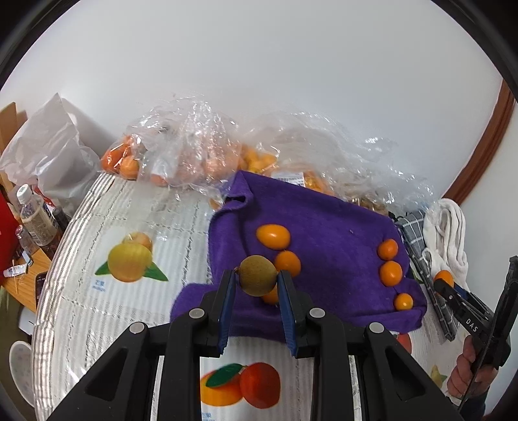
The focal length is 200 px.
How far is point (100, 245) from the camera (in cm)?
18.4
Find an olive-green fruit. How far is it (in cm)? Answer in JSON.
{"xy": [256, 271], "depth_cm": 11.6}
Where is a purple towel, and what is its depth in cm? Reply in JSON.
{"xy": [337, 237], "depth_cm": 30.6}
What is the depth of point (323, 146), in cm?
32.2
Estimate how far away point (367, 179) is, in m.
0.34
